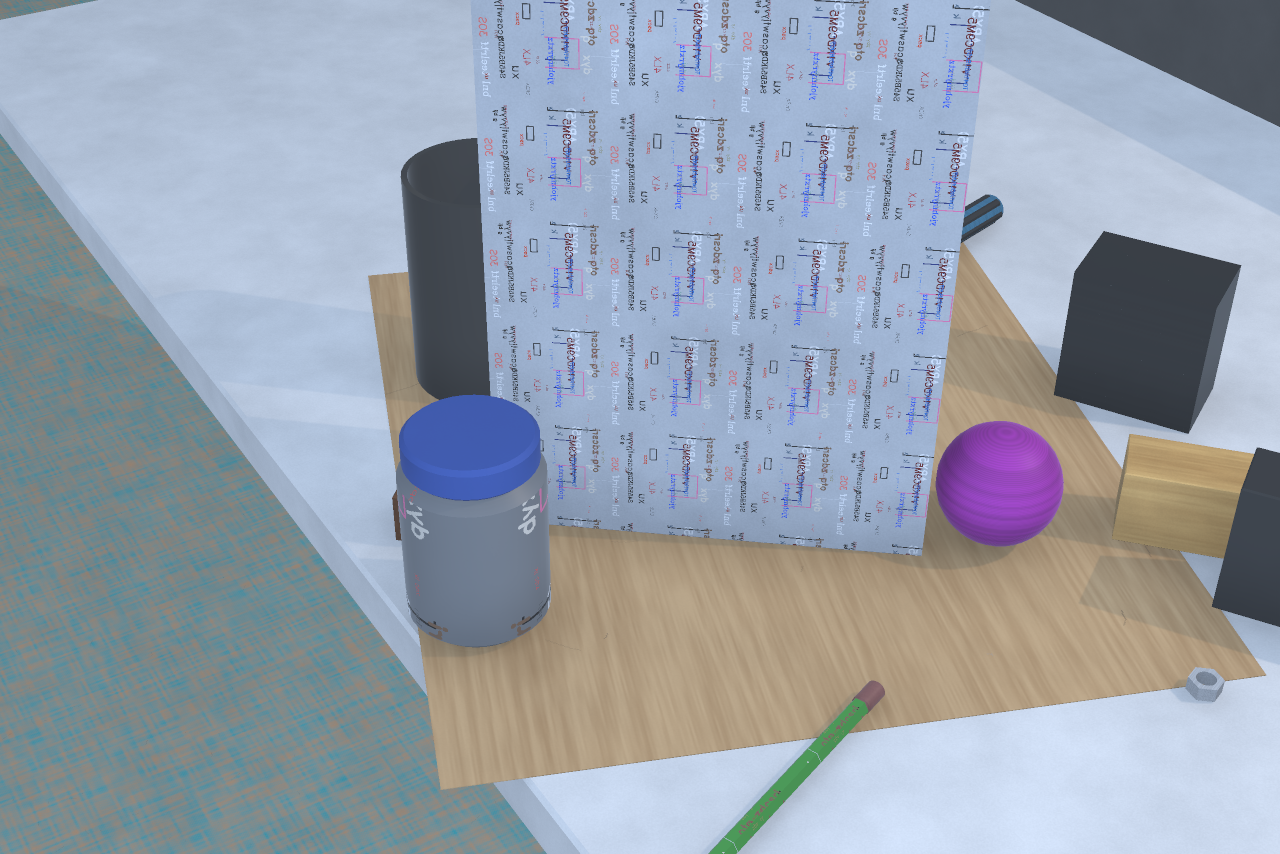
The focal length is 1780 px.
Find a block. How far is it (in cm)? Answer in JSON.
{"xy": [1145, 330], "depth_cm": 87.2}
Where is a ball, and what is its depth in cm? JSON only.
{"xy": [999, 483], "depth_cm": 77.9}
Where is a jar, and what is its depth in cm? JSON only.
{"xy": [474, 520], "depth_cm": 71.1}
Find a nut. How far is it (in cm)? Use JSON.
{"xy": [1207, 679], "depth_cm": 74.0}
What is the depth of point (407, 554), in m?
0.740
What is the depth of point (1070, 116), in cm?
118.9
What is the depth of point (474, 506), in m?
0.710
